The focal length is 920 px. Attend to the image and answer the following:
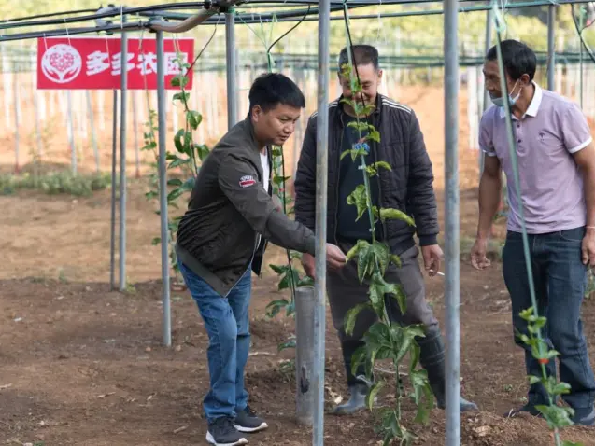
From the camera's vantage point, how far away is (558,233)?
3.66m

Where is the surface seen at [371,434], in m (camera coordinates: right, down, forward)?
(0.31, 0.88, 3.84)

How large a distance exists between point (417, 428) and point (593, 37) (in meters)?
19.8

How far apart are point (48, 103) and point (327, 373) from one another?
56.3ft

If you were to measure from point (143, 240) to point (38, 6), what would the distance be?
46.8 ft

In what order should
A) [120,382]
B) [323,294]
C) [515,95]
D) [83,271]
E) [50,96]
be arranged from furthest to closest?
1. [50,96]
2. [83,271]
3. [120,382]
4. [515,95]
5. [323,294]

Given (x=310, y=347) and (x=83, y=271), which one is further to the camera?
(x=83, y=271)

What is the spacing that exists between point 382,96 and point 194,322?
3336 millimetres

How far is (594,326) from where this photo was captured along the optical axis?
618 centimetres

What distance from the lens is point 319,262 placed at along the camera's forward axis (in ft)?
9.82

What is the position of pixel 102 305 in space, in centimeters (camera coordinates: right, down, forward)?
(-159, 67, 751)

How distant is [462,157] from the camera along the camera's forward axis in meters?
17.7

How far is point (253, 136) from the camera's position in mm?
3641

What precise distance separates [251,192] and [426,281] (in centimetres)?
499

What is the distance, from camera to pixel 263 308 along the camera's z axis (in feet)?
24.0

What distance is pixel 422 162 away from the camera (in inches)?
153

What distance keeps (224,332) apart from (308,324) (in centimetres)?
38

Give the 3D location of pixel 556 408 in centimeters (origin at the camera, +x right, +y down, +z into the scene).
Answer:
(74, 53, 263)

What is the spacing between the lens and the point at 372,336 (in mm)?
3370

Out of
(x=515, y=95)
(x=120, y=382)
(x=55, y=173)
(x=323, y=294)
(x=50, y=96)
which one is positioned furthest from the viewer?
(x=50, y=96)

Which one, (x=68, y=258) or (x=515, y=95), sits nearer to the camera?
(x=515, y=95)

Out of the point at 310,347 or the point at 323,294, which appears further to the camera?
the point at 310,347

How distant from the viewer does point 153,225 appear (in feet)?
39.3
